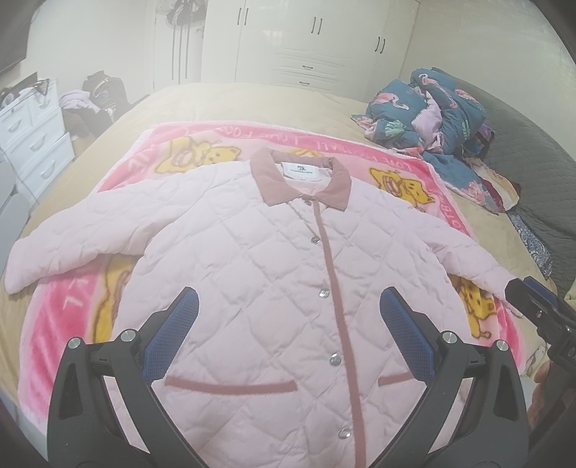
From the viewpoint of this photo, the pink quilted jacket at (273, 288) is 294mm away.
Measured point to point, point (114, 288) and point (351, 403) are 361mm apart.
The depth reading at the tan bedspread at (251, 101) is 1001mm.
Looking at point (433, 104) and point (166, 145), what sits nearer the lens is point (166, 145).
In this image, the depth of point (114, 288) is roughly 253mm.
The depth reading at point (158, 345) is 66mm.
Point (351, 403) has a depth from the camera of 190mm.
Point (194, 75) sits 2315mm from the camera.
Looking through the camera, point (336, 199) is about 452mm away.
